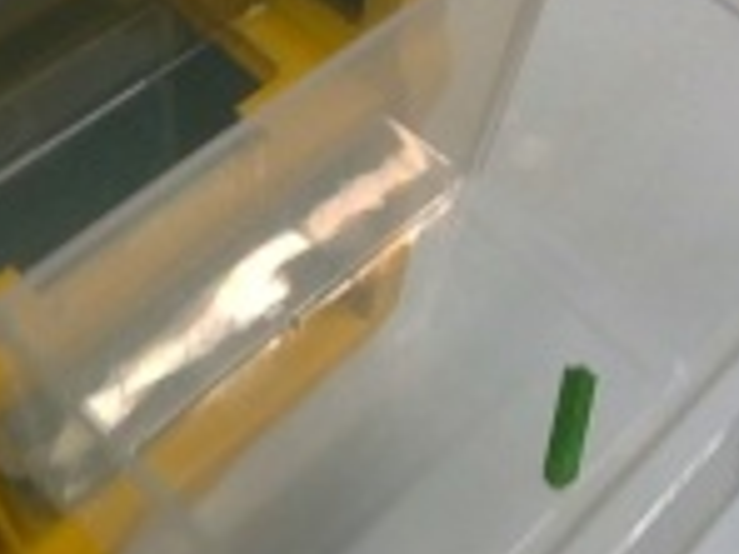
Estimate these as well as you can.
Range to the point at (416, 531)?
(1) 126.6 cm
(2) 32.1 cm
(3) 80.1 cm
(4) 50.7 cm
(2) 32.1 cm
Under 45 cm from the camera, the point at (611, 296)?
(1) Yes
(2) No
(1) Yes
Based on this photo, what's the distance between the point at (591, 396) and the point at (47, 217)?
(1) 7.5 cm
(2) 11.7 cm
(2) 11.7 cm
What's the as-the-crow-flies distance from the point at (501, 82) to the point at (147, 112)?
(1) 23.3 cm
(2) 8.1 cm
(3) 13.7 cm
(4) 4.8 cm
(2) 8.1 cm
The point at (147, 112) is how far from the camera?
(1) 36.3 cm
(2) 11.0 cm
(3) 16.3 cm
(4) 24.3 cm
(4) 24.3 cm
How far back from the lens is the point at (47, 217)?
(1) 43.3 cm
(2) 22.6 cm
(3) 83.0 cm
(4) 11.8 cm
(2) 22.6 cm
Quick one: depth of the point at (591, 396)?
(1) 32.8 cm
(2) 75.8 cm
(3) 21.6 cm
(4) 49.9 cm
(3) 21.6 cm
